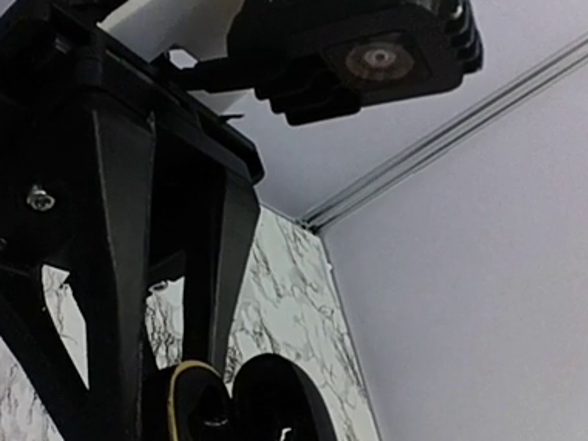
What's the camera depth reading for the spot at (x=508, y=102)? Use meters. 0.816
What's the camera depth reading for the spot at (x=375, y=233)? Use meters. 0.896
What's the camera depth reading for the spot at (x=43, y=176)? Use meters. 0.115
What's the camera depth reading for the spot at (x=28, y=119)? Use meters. 0.115
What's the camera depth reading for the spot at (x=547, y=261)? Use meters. 0.692
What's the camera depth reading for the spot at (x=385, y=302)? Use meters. 0.833
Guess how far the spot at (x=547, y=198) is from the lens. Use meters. 0.727
